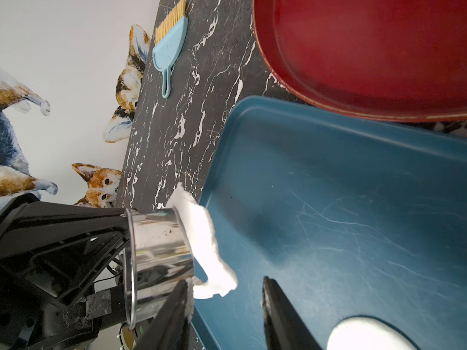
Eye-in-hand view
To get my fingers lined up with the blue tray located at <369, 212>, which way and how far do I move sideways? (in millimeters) right by 101 millimeters
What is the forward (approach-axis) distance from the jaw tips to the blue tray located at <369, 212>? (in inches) 2.1 inches
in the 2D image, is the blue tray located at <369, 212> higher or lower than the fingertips higher
